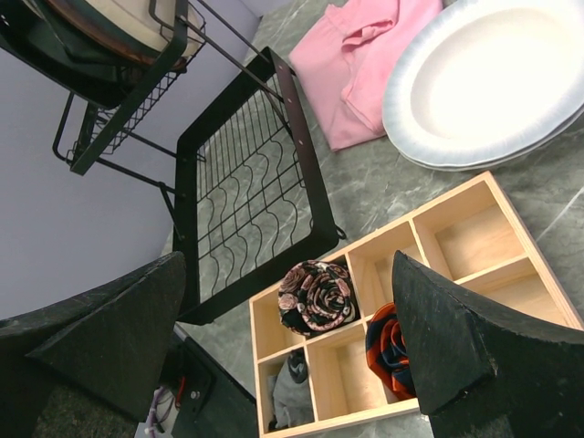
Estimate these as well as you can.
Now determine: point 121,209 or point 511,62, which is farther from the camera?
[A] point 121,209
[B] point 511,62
A
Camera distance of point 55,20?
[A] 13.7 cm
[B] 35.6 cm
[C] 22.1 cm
B
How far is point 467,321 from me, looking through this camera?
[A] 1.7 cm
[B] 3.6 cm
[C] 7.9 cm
C
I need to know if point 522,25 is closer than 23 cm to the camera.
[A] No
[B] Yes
A
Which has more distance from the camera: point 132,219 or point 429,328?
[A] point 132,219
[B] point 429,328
A
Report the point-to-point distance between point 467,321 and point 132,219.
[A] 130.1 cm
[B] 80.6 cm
B
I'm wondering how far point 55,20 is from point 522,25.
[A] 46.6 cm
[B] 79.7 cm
A
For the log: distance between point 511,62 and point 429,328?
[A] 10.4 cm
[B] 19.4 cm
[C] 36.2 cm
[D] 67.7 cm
C
